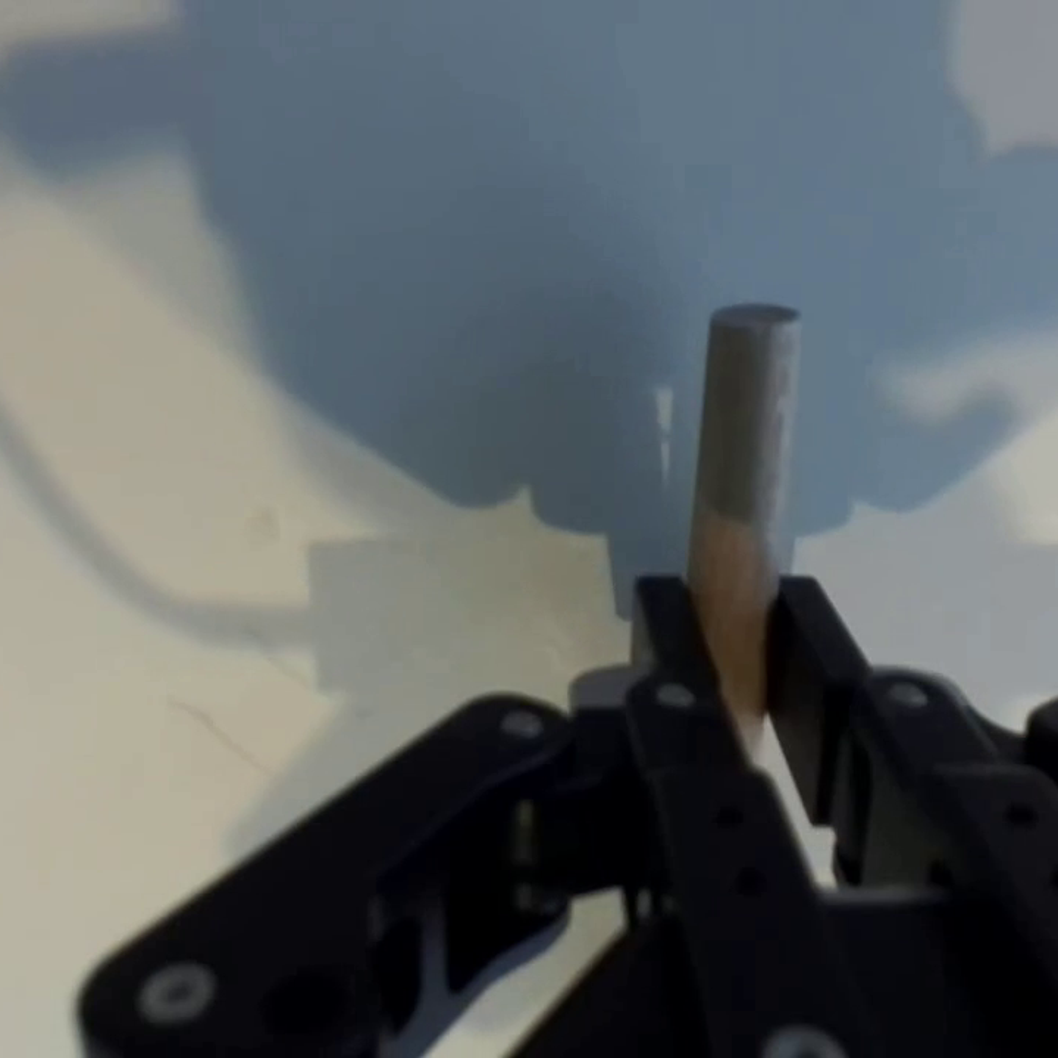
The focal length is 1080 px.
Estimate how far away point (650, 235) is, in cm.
15.8
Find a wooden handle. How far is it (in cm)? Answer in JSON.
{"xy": [742, 498], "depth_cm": 14.6}
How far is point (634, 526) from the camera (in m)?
0.18
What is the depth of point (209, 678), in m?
0.18
